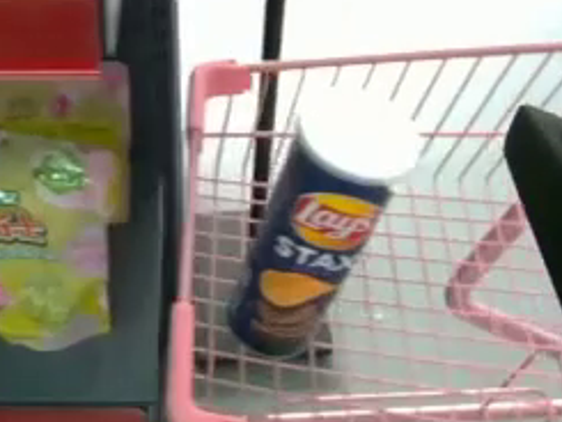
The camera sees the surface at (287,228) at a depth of 46.0 cm.
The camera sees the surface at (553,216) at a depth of 11.6 cm.
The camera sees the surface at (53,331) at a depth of 63.2 cm.
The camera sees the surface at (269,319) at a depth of 52.9 cm.
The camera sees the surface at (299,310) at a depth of 52.0 cm.
